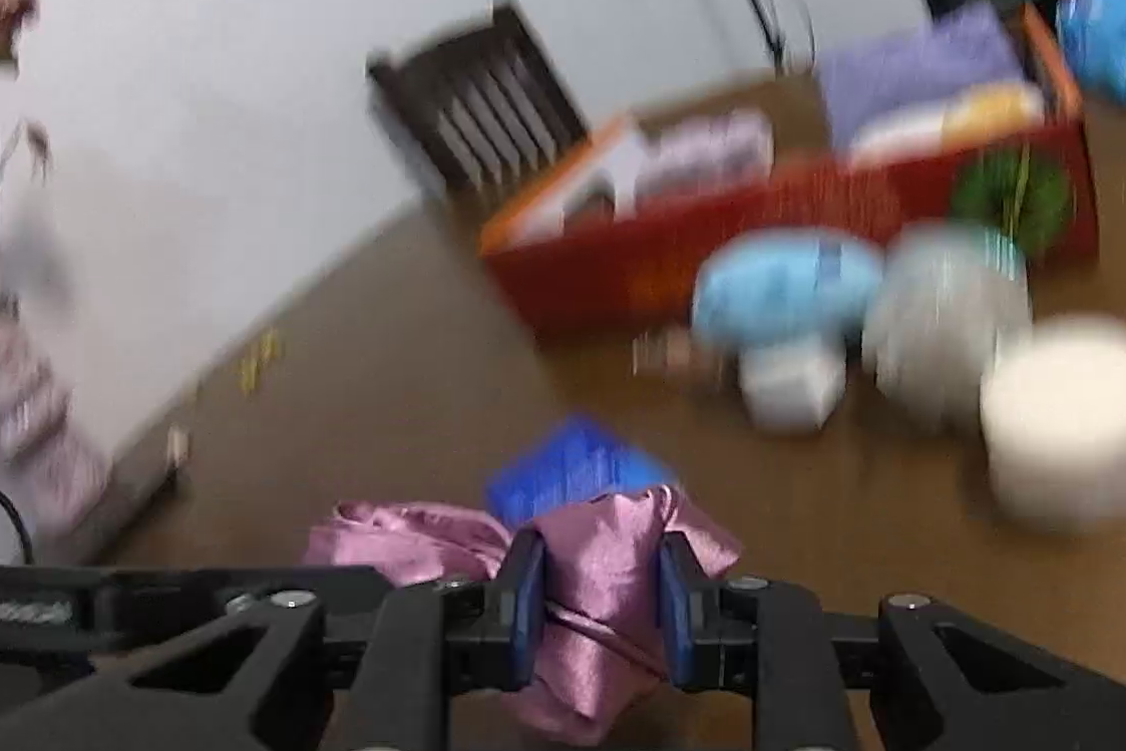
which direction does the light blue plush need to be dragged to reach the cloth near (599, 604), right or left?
left
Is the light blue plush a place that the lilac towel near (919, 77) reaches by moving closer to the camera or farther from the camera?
closer
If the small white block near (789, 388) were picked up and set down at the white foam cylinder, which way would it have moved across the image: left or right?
right
